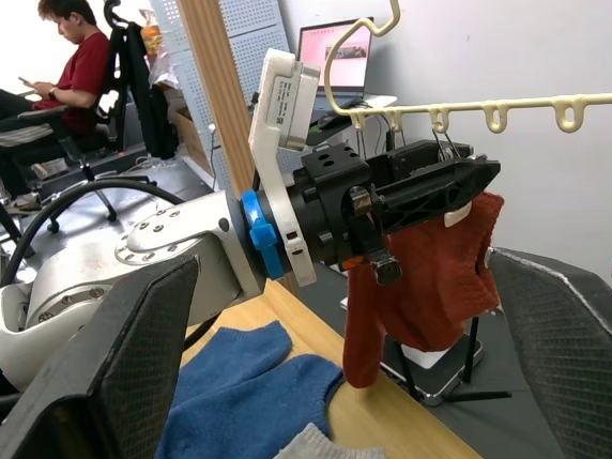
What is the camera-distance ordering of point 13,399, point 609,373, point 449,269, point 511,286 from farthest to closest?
point 449,269 > point 13,399 > point 511,286 > point 609,373

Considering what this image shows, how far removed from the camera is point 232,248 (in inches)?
8.21

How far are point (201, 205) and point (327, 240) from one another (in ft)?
0.227

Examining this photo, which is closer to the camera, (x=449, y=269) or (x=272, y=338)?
(x=449, y=269)

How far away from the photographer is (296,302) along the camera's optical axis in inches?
20.80

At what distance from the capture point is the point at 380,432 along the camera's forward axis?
35.9 cm

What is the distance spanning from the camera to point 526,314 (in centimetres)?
8.8

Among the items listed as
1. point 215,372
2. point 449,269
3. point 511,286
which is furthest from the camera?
point 215,372

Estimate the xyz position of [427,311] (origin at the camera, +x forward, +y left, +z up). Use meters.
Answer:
(0.311, -0.090, -0.061)

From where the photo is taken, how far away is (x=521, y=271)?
0.090 meters

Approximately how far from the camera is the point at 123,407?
0.215ft

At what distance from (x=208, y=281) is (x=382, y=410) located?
0.797 ft

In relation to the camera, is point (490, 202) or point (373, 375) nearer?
point (490, 202)

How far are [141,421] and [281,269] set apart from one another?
14.9 centimetres

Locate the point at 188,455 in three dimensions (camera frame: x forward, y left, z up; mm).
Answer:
(363, 101, -195)

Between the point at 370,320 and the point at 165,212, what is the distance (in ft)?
0.617

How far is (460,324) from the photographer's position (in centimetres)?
31.1

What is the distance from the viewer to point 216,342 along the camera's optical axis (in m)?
0.477

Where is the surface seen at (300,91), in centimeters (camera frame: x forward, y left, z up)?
(20.3, 0.3, 6.8)

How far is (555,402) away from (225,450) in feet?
1.151

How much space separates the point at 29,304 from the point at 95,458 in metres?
0.181

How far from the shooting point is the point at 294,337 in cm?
47.3

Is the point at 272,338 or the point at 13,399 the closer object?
the point at 13,399
